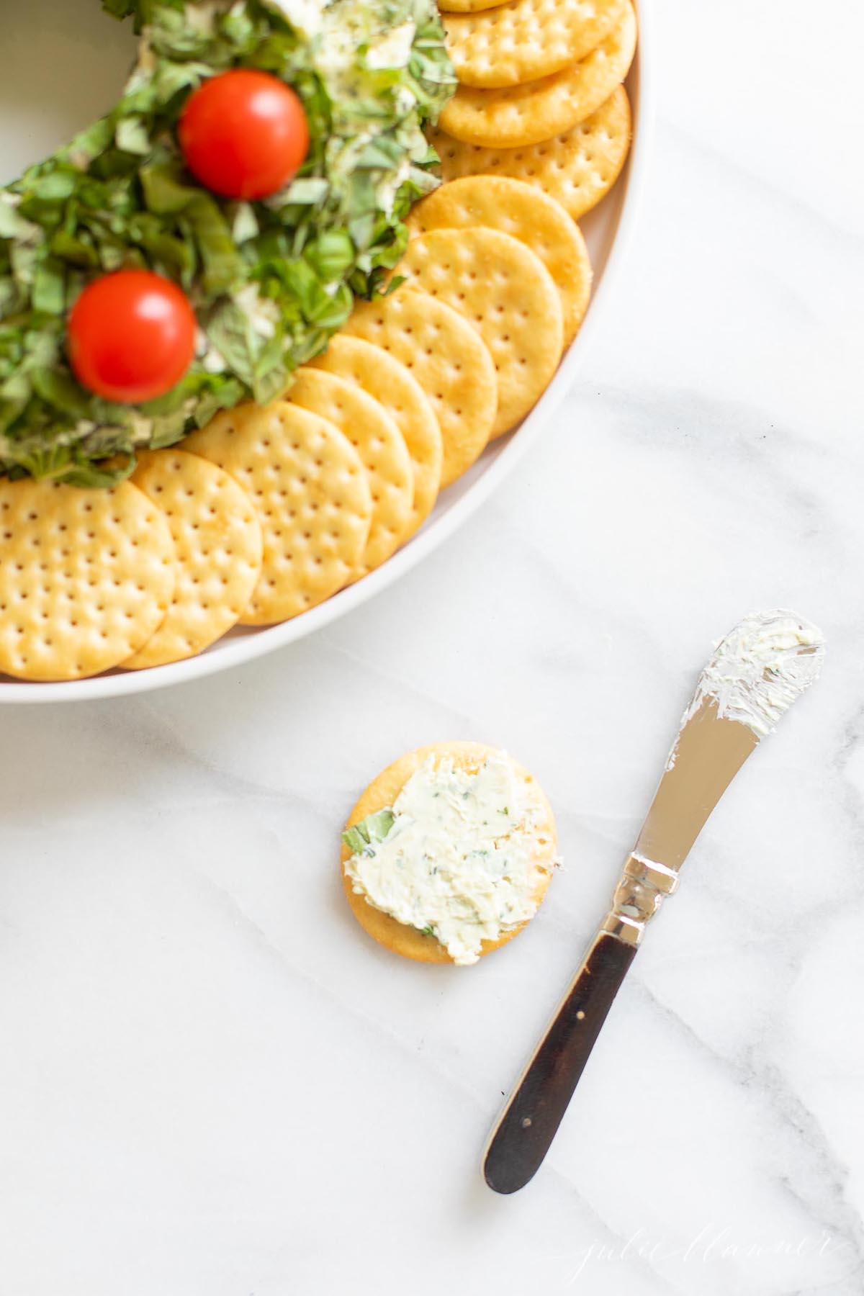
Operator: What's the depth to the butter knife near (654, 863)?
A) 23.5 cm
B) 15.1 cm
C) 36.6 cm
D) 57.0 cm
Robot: C
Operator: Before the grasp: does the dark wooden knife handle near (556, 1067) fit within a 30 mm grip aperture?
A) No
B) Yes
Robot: B
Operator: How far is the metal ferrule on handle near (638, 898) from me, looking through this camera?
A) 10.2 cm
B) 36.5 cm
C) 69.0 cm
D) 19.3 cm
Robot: B
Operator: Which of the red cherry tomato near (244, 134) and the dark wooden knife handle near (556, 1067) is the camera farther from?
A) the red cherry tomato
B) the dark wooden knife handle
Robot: B
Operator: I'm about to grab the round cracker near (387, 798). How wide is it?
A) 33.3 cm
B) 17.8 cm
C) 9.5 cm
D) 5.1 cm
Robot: D
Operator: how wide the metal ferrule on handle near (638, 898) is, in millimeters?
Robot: 11 mm
